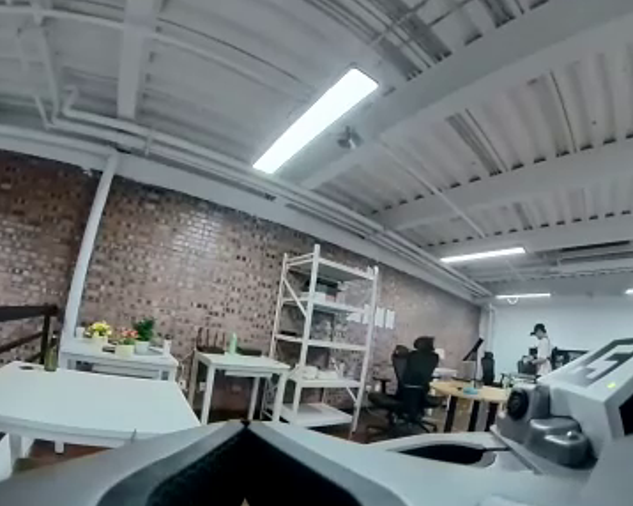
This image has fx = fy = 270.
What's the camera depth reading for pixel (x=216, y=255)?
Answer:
Roughly 259cm
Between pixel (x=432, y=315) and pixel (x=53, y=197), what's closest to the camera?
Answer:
Pixel (x=53, y=197)
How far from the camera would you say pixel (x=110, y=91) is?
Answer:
Roughly 170cm
